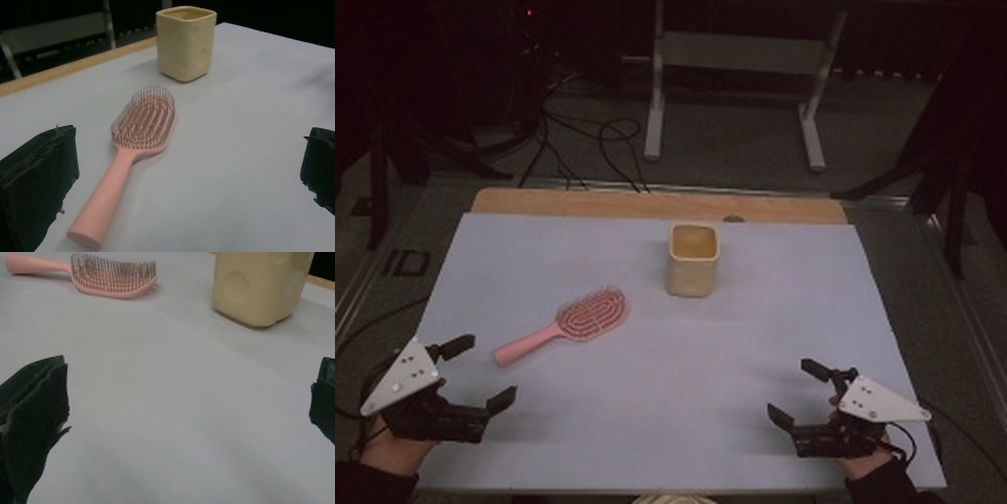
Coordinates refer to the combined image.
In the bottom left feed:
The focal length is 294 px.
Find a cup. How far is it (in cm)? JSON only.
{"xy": [264, 260], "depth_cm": 27.4}
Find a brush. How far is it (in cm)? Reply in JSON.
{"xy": [94, 274], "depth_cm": 39.8}
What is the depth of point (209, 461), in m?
0.185
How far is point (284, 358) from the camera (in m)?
0.278
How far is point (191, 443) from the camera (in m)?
0.196
